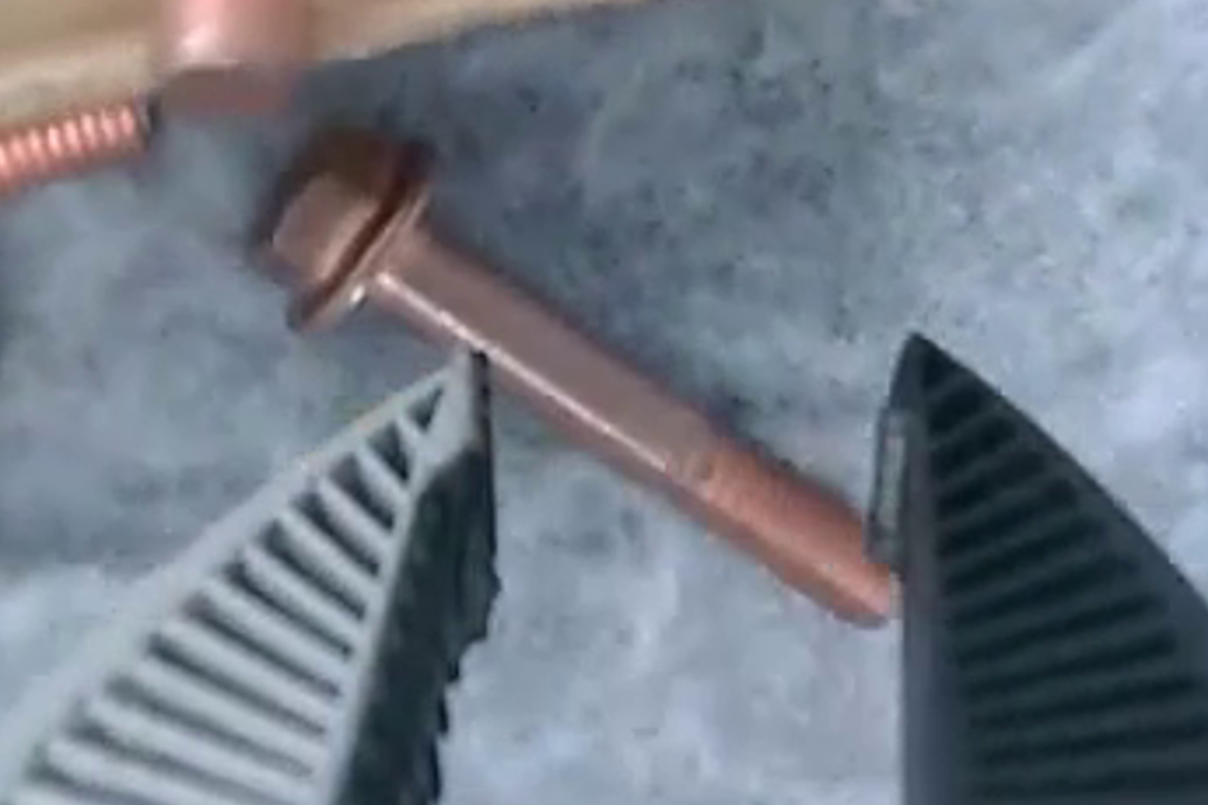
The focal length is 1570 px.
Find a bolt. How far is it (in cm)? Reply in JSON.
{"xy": [600, 411], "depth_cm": 14.6}
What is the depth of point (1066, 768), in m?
0.087
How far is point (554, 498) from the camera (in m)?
0.153
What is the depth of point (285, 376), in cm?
14.4
